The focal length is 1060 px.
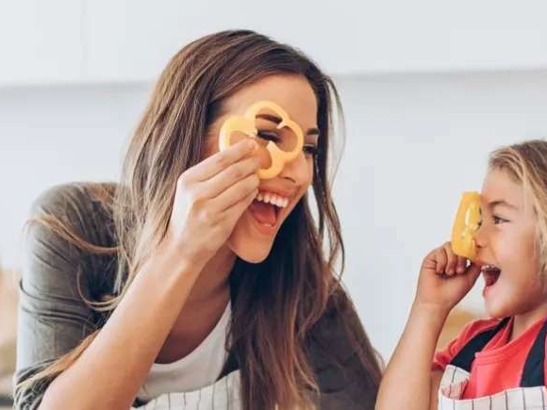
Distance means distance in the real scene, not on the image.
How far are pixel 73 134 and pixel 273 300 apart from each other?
3.33ft

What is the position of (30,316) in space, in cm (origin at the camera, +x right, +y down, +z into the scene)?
(-30, 14, 132)

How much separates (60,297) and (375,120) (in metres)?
1.07

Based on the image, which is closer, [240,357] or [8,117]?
[240,357]

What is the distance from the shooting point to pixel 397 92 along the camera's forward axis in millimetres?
2235

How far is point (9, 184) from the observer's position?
2358 millimetres

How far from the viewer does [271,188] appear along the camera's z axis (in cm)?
123

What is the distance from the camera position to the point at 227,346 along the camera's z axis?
1.46m

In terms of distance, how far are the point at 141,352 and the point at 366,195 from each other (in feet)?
3.71

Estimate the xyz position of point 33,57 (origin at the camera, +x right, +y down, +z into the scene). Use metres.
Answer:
(-0.45, -0.28, 2.00)

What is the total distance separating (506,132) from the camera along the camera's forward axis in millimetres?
2210

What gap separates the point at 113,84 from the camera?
2.29 m

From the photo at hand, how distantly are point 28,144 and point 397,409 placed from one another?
4.51 ft

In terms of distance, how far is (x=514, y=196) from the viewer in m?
1.18

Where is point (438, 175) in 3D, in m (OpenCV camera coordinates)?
(0.35, -0.06, 2.24)

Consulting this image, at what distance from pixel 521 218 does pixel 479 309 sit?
1021mm

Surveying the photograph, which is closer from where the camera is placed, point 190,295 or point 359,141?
point 190,295

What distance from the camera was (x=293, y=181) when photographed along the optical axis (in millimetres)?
1239

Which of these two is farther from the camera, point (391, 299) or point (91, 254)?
point (391, 299)

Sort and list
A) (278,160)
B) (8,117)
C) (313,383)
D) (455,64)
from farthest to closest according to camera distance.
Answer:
(8,117) > (455,64) > (313,383) > (278,160)

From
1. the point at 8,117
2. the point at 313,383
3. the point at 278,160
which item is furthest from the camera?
the point at 8,117

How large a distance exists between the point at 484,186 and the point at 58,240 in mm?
538

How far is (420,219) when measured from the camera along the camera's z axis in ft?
7.36
